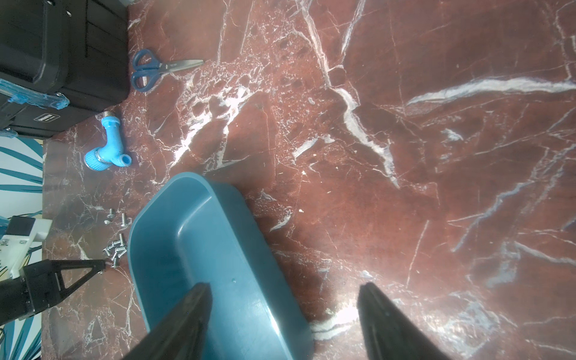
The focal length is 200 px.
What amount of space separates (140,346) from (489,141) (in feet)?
0.807

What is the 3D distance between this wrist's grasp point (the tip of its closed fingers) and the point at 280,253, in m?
0.148

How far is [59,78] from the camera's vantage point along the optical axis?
11.61 inches

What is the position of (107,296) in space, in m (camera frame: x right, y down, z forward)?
(-0.341, 0.215, 0.391)

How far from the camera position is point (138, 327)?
1.141 ft

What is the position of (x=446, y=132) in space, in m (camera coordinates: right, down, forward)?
(0.142, -0.037, 0.176)

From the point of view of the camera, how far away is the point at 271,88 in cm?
25.4

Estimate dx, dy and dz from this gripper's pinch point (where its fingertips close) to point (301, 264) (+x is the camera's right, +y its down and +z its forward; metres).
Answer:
(0.020, 0.040, 0.132)

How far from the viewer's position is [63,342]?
45.8 centimetres

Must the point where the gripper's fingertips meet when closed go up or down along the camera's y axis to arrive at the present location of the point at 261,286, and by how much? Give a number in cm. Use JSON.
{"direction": "down", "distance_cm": 3.9}

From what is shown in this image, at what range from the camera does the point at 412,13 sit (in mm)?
191

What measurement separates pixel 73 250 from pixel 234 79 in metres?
0.527

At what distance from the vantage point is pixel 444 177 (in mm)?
176

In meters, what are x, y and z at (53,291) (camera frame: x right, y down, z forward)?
(-0.364, 0.168, 0.319)

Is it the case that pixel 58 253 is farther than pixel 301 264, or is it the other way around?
pixel 58 253

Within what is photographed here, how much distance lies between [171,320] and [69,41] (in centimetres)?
43.8

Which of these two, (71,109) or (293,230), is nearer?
(293,230)

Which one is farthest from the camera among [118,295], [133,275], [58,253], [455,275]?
[58,253]

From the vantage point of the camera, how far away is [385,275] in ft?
0.630

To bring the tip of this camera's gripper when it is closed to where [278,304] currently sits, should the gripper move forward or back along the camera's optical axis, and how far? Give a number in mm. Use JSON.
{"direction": "forward", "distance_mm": 94}

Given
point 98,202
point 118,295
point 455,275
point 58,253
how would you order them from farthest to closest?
point 58,253, point 98,202, point 118,295, point 455,275

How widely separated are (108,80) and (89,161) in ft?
0.462

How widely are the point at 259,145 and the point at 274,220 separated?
90mm

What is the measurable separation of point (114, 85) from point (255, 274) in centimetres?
40.6

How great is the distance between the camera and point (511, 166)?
158mm

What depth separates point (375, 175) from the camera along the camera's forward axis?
19.9 centimetres

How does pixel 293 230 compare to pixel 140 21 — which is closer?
pixel 293 230
